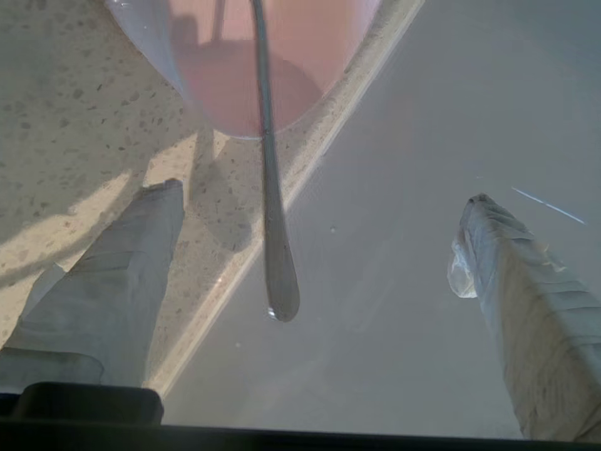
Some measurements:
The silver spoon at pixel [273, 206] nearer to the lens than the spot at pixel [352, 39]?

no

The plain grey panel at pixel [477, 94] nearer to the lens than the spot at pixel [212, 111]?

no

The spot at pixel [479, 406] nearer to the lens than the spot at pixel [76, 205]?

no

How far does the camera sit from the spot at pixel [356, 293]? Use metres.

Depth: 0.210 meters.

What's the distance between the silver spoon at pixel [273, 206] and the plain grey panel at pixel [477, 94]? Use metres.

Best guess: 0.123 meters.

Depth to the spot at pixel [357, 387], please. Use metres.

It's about 0.201 meters away.

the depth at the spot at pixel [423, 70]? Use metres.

0.225 meters or so.

